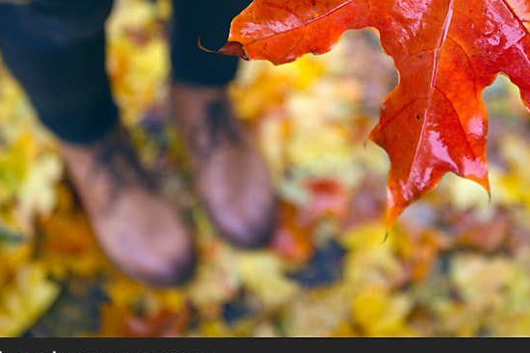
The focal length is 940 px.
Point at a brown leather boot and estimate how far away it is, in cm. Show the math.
Location: (225, 165)
Opposite edges: (186, 85), (260, 245)
Size in pixels = sqrt((260 - 186)^2 + (245 - 85)^2) = 176 px
Actual size ≈ 21.0 cm
Distance from the camera = focal length * actual size / size in pixels = 940 * 21.0 / 176 = 112.2 cm
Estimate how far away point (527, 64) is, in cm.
64.0
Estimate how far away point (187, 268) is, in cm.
107.7
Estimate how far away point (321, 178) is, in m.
1.161
